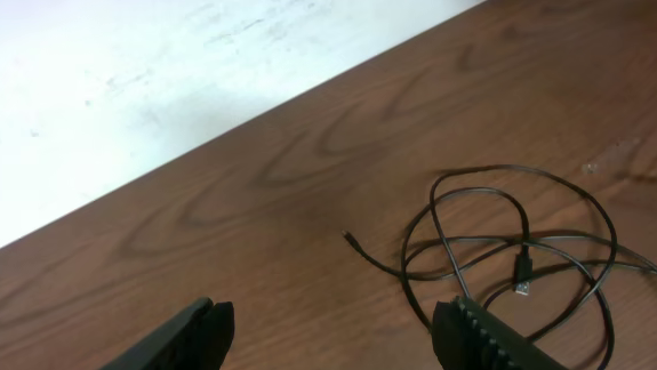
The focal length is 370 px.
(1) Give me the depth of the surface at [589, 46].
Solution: Roughly 51.6 cm.
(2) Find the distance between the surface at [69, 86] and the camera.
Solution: Roughly 39.4 cm.
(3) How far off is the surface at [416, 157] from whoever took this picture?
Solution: Roughly 47.9 cm.
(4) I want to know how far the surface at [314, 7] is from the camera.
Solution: Roughly 45.6 cm.
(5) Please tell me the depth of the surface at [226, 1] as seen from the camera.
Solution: Roughly 40.3 cm.
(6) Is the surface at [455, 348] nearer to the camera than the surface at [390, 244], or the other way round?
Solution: The surface at [455, 348].
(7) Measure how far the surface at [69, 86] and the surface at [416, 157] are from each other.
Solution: Roughly 40.3 cm.
